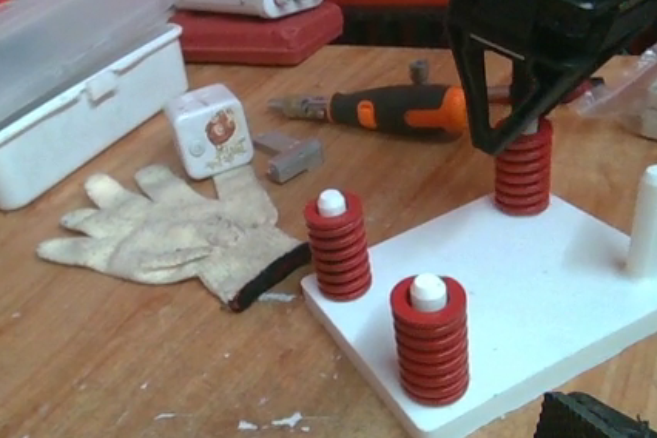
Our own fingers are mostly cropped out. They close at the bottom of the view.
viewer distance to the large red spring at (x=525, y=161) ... 33 centimetres
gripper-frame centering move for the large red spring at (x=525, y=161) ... Right 15 centimetres, down 5 centimetres
